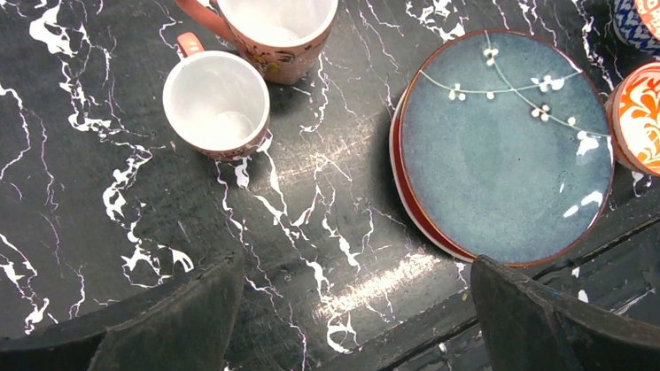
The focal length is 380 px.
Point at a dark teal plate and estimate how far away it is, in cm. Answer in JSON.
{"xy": [508, 157], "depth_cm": 35.5}
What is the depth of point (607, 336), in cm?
7.1
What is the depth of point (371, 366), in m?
0.359
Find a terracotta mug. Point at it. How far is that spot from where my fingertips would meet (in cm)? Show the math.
Where the fingertips would meet: at (355, 261), depth: about 14.9 cm
Terracotta mug: at (215, 95), depth: about 28.0 cm
Forward = object depth - fingertip depth = 28.0 - 14.9 = 13.1 cm
Right of the fingertips: about -10.5 cm
Down from the fingertips: about -10.7 cm
Total distance = sqrt(forward^2 + right^2 + down^2) = sqrt(13.1^2 + (-10.5)^2 + (-10.7)^2) = 19.9 cm
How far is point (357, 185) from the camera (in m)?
0.364
